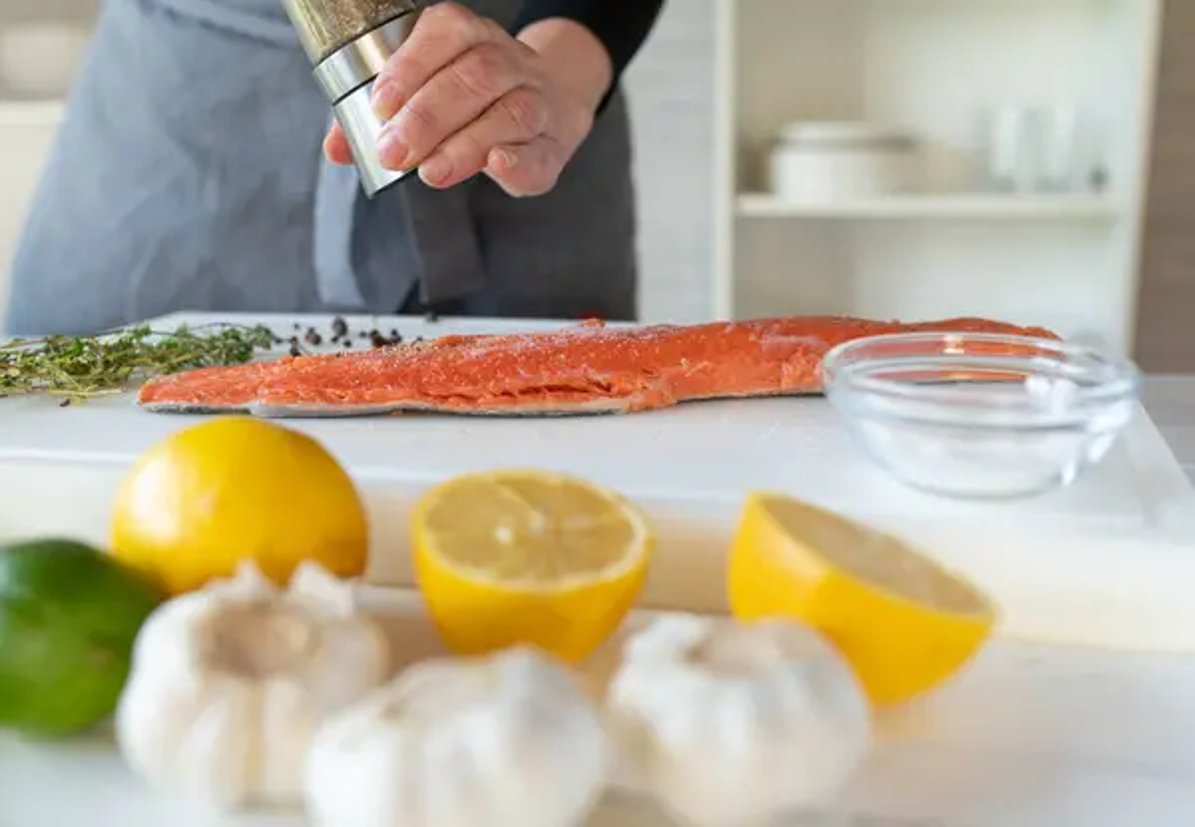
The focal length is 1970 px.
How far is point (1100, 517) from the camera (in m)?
0.71
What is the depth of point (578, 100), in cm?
116.7
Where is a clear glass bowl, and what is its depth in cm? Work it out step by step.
Pixel: (980, 409)
Edge pixels: (825, 393), (1132, 417)
Size in pixels = sqrt((1132 - 825)^2 + (417 - 393)^2) = 308 px
Physical size ≈ 11.2 cm
Distance from the camera = focal length * physical size / size in pixels = 1970 * 11.2 / 308 = 71.6 cm
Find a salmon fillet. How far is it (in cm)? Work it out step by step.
Pixel: (544, 373)
Edge pixels: (138, 397), (1046, 333)
Size in pixels = sqrt((1046 - 138)^2 + (397 - 333)^2) = 910 px
Physical size ≈ 40.7 cm
Distance from the camera = focal length * physical size / size in pixels = 1970 * 40.7 / 910 = 88.1 cm
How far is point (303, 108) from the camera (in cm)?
127.1
